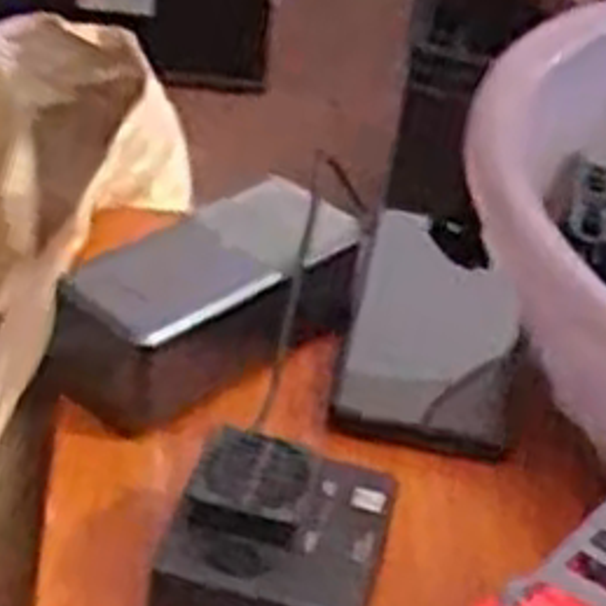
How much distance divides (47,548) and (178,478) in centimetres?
5.9

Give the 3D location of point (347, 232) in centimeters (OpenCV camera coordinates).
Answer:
(1.9, -3.0, 65.3)

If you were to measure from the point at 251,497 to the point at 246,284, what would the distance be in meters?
0.116

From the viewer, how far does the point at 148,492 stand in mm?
572

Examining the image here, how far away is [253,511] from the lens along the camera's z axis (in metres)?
0.513

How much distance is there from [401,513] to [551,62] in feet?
0.669

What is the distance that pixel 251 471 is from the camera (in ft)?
1.736

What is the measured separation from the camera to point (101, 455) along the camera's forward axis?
1.926 feet

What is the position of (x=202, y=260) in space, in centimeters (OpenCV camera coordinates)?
(-4.0, -1.6, 61.7)

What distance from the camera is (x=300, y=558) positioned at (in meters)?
0.506

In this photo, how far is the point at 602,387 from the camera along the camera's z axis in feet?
1.684

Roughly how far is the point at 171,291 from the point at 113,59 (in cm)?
26.4

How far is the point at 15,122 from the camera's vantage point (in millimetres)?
789

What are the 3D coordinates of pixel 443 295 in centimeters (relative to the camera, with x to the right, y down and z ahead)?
(7.1, -0.4, 77.2)

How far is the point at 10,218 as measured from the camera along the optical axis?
76.3 cm

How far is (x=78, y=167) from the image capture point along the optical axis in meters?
0.866
